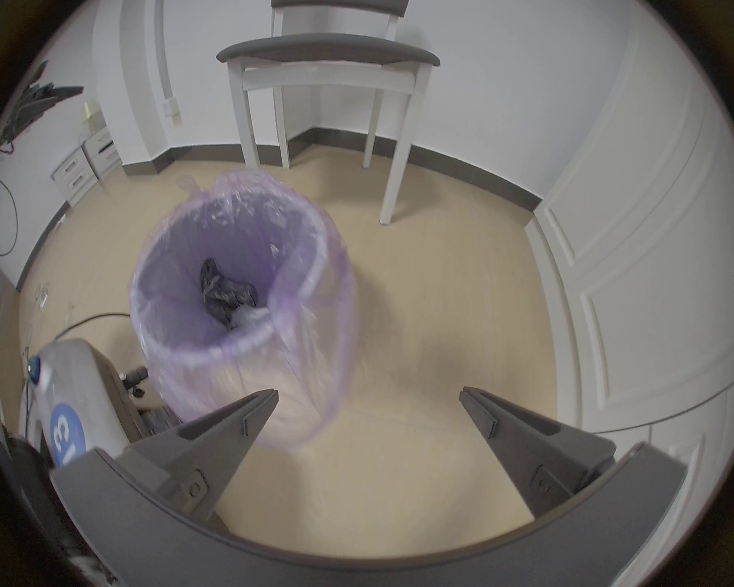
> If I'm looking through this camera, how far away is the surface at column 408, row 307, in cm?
43.9 cm.
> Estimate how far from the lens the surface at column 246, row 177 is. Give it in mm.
219 mm.
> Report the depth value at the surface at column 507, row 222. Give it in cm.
69.7 cm.
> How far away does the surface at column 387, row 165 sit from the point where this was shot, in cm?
78.4 cm.
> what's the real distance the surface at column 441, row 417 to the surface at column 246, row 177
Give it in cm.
51.2 cm.
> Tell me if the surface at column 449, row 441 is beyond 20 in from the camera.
No.
